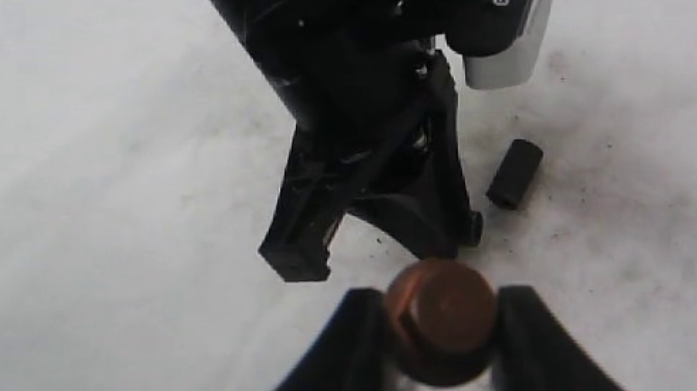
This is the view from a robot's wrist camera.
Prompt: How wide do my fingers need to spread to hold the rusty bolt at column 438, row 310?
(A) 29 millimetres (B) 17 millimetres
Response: B

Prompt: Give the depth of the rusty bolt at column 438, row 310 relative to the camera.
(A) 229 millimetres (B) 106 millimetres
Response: B

